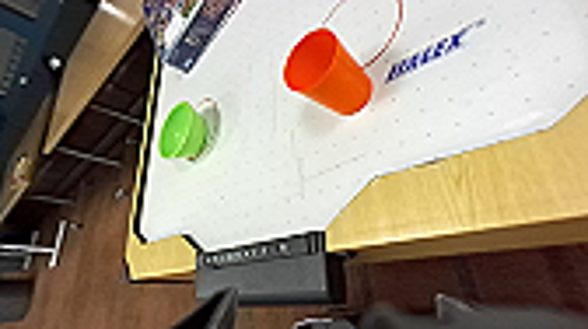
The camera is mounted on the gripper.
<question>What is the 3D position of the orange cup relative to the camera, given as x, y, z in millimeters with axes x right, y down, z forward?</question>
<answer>(32, -85, 301)</answer>
